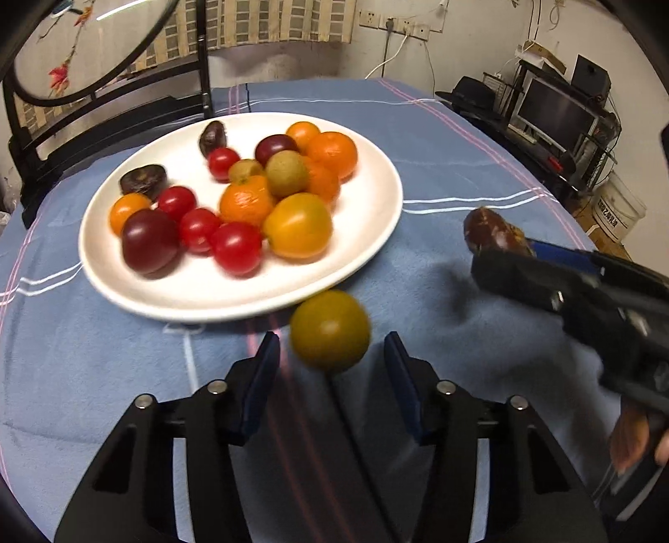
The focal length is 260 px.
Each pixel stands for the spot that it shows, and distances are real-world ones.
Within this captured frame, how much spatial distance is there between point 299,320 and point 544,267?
0.10 metres

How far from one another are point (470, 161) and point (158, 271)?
0.36 m

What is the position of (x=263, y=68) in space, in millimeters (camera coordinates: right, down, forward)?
(-260, -791, 726)

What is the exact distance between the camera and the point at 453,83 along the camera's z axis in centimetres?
92.2

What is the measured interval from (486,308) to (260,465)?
166mm

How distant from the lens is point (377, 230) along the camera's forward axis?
0.15 m

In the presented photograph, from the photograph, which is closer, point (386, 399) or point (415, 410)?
point (415, 410)

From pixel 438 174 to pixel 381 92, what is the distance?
0.33 meters

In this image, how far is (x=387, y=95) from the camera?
1.388ft

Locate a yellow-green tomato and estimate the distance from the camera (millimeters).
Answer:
[330,330], 99 millimeters

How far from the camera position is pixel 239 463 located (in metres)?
0.09

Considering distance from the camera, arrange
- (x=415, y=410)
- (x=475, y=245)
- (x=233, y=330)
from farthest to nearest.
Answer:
1. (x=233, y=330)
2. (x=475, y=245)
3. (x=415, y=410)

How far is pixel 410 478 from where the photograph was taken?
9.1cm

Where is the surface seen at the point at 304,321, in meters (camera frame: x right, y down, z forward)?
(-0.011, 0.020, 0.106)

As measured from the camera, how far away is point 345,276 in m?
0.12

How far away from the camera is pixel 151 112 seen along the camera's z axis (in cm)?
23.5

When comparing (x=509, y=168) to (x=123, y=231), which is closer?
(x=123, y=231)

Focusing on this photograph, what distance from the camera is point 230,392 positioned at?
0.249 feet
